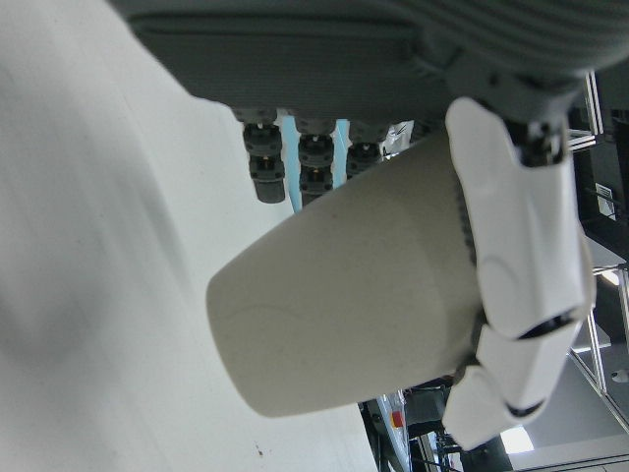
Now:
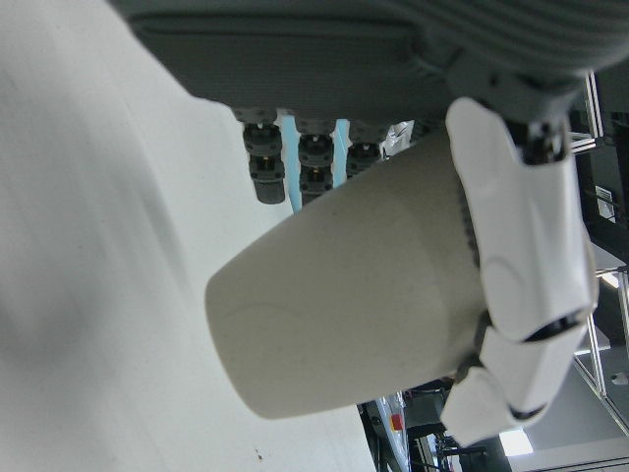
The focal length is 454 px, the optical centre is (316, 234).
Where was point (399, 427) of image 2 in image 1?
[400, 424]
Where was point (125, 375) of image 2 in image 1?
[125, 370]
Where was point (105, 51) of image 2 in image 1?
[104, 46]
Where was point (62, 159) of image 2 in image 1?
[61, 154]
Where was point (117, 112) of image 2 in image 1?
[116, 108]
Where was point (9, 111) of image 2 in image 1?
[7, 105]
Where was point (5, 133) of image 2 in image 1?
[3, 127]
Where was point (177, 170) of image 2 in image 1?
[176, 166]
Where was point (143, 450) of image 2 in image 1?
[144, 446]
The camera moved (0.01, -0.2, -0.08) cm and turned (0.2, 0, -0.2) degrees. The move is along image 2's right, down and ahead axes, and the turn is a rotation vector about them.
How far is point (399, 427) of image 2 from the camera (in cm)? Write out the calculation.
Match in image 1: (400, 424)
Lens distortion: small
Corrected for the turn = (400, 424) rotated by (-0.2, 0, 0.2) degrees = (399, 426)
Parallax in y = 426 - 427 = -1 px, too small to triangulate
Depth by eye ~ 81.0 cm
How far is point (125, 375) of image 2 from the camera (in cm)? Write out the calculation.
Match in image 1: (125, 370)
Lens distortion: small
Corrected for the turn = (125, 370) rotated by (-0.2, 0, 0.2) degrees = (124, 371)
Parallax in y = 371 - 375 = -4 px, too small to triangulate
Depth by eye ~ 21.1 cm
